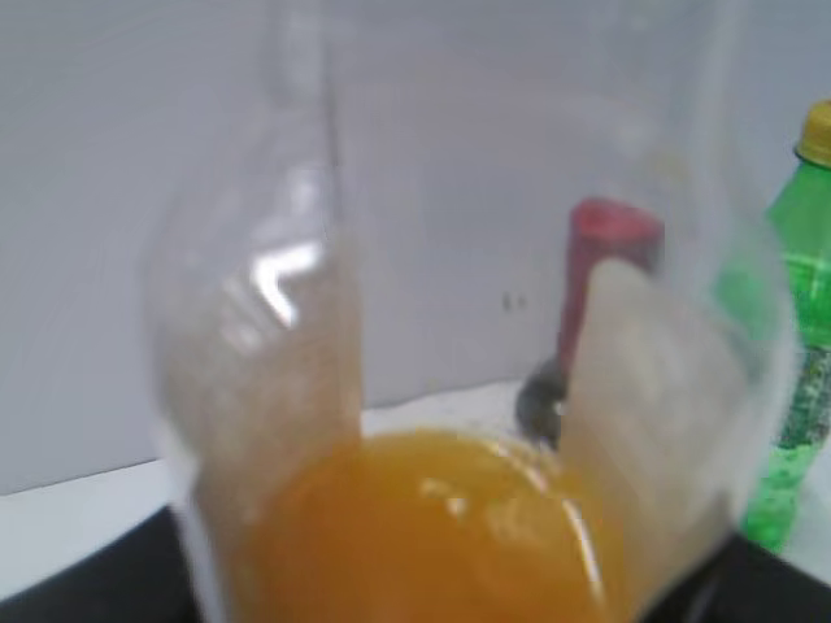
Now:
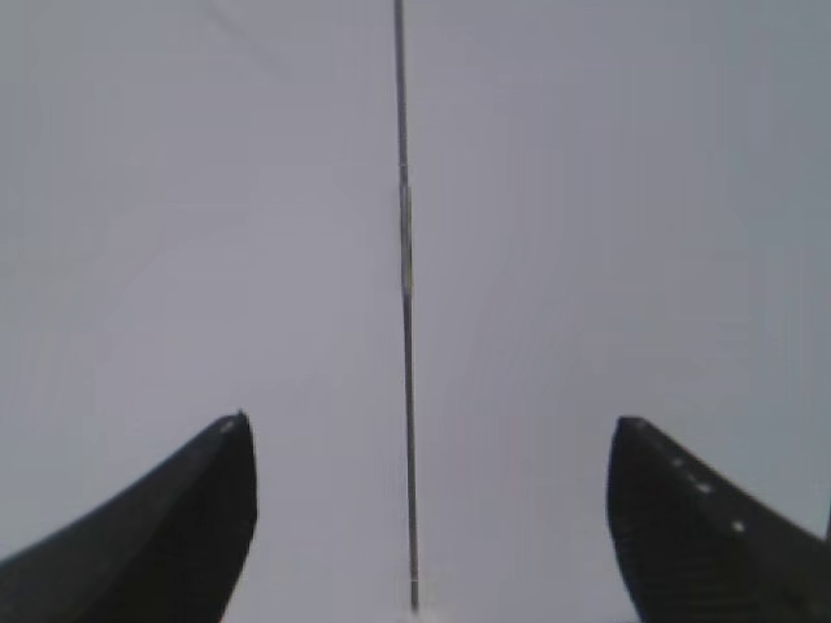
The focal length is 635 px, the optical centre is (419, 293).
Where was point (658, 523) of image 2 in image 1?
on the gripper
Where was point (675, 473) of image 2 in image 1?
on the gripper
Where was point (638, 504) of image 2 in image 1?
on the gripper
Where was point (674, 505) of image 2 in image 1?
on the gripper
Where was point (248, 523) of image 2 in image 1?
on the gripper
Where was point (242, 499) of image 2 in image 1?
on the gripper
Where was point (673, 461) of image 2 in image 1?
on the gripper
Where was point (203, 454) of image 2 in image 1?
on the gripper
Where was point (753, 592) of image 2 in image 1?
on the gripper
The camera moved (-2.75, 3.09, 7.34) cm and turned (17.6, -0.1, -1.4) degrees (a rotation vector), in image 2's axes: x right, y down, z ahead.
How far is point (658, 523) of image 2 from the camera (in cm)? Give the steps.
Match in image 1: it moves with the camera, so can't triangulate
Estimated depth ≈ 9.7 cm
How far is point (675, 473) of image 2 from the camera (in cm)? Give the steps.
Match in image 1: it moves with the camera, so can't triangulate
Estimated depth ≈ 9.4 cm
